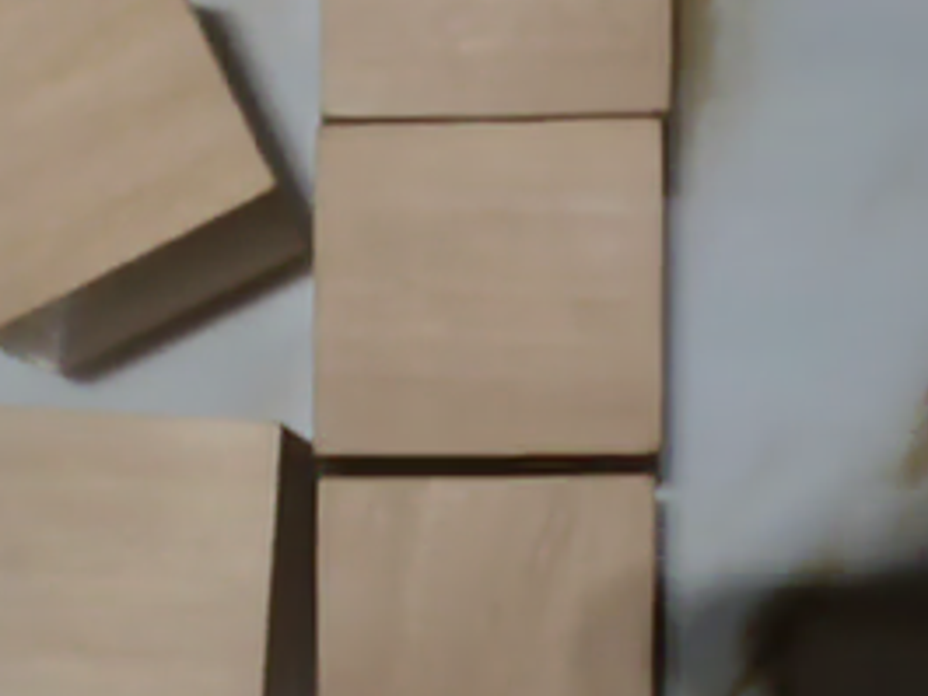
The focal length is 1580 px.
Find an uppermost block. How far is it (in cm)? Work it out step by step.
Location: (492, 22)
Edges: (327, 24), (670, 24)
Apparent span = 670 - 327 = 343 px
Physical span ≈ 4.8 cm
Distance = focal length * physical span / apparent span = 1580 * 4.8 / 343 = 22.1 cm
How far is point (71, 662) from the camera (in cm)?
22.7
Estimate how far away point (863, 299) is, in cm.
26.7
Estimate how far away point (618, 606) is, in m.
0.222
